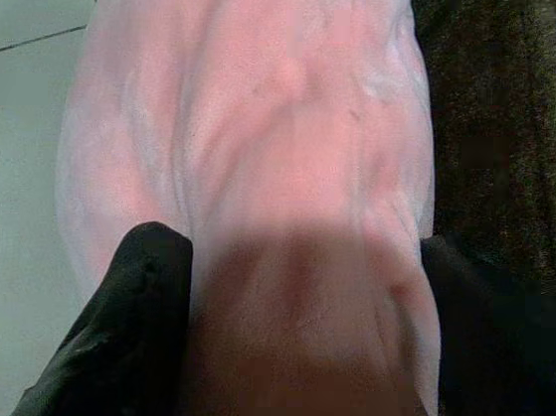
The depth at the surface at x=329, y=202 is 75 millimeters.
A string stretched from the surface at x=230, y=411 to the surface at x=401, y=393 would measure 28 millimeters.
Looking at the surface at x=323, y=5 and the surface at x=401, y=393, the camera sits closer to the surface at x=401, y=393.
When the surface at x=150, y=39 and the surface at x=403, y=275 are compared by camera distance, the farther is the surface at x=150, y=39.
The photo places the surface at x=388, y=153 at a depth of 85 millimeters.
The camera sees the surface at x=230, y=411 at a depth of 63 millimeters.
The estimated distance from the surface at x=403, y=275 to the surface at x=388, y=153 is 26 millimeters.
